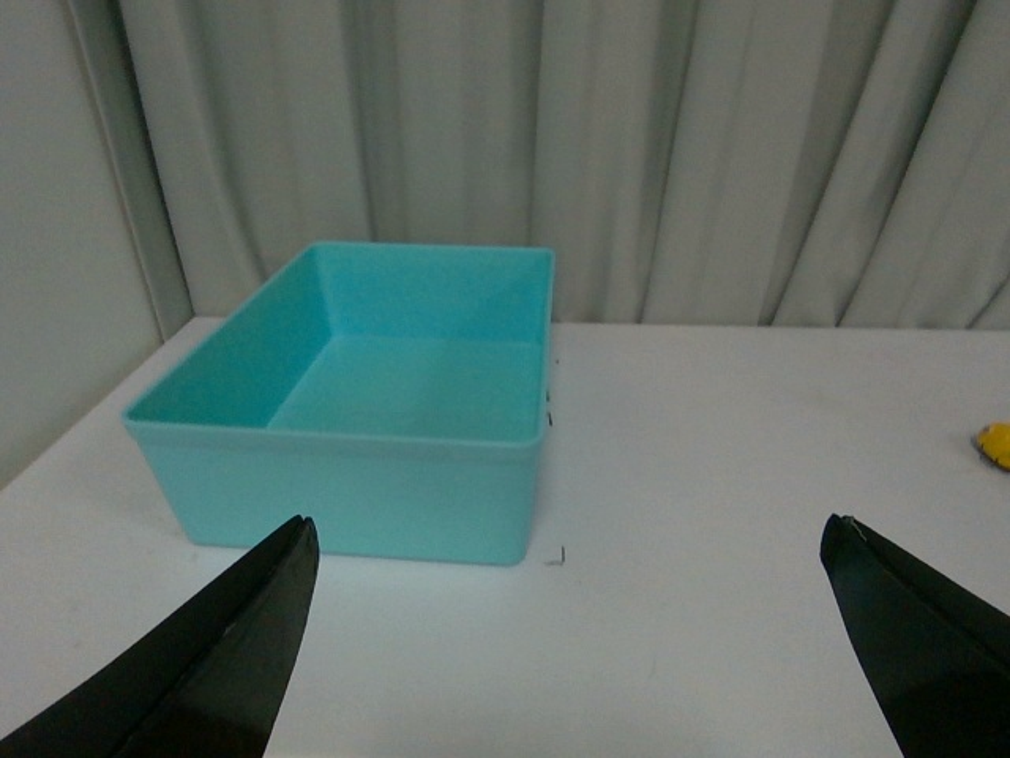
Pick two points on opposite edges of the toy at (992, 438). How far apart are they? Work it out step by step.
True size ≈ 3.4 cm
Edge pixels: (992, 424), (992, 463)
Apparent size = 463 − 424 = 39 px
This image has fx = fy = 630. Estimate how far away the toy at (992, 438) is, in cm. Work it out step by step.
Depth = focal length × true size ÷ apparent size = 630 × 3.4 ÷ 39 = 54.9 cm
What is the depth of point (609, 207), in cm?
60.1
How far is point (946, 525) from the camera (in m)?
0.47
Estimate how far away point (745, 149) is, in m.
0.57
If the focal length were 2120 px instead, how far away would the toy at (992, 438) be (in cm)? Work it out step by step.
Depth = focal length × true size ÷ apparent size = 2120 × 3.4 ÷ 39 = 184.8 cm
